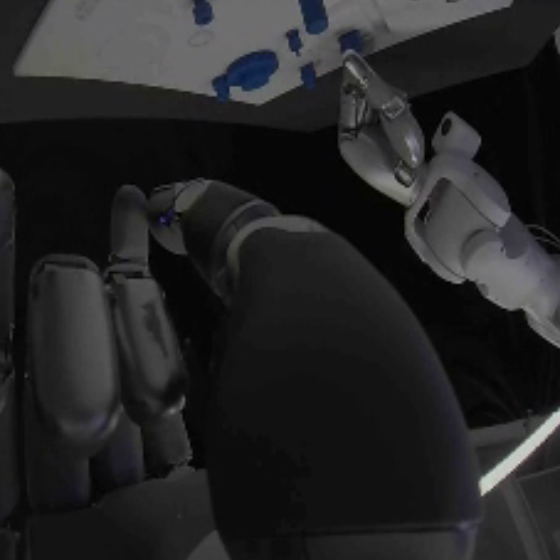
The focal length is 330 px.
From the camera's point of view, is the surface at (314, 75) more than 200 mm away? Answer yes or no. Yes
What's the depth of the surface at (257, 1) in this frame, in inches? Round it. 9
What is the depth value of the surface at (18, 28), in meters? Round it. 0.15
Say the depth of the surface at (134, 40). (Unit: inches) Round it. 9
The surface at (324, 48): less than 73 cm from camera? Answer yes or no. Yes
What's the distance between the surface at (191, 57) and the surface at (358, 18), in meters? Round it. 0.18
